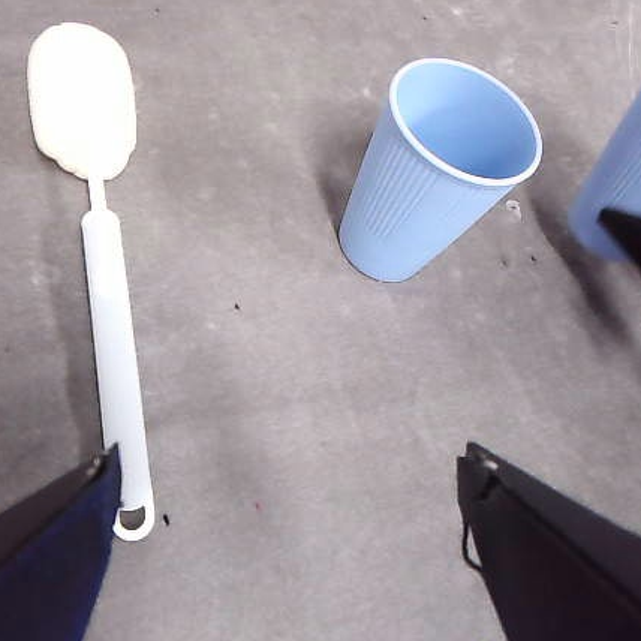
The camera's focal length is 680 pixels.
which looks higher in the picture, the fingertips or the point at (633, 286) In the picture, the point at (633, 286) appears higher than the fingertips.
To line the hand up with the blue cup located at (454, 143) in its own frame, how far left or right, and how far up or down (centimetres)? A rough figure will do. The alignment correction needed for the blue cup located at (454, 143) in the end effector's frame is 9 cm right and 4 cm up.
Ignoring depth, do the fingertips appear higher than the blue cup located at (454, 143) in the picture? No.
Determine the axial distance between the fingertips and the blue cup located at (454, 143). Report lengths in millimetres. The blue cup located at (454, 143) is 289 mm ahead.
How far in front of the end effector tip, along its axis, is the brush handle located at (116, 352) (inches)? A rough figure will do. 7 in along the approach axis.
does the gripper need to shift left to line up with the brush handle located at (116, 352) Yes.
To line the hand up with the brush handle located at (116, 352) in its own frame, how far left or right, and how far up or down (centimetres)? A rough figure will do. The sideways and vertical offset from the gripper's axis to the brush handle located at (116, 352) is 8 cm left and 5 cm down.
